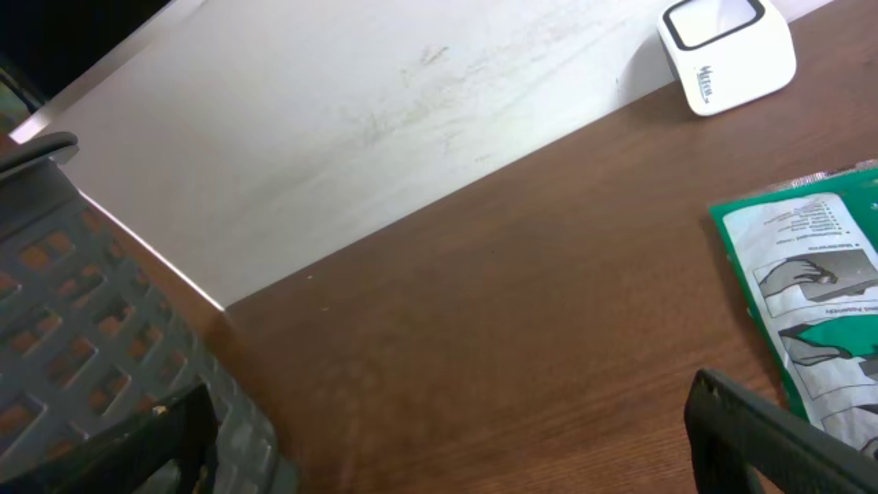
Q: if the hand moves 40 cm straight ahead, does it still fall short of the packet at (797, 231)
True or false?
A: false
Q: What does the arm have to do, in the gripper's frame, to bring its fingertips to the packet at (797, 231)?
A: right: 21.4 cm, down: 3.5 cm and forward: 17.1 cm
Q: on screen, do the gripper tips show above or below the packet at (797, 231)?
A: below
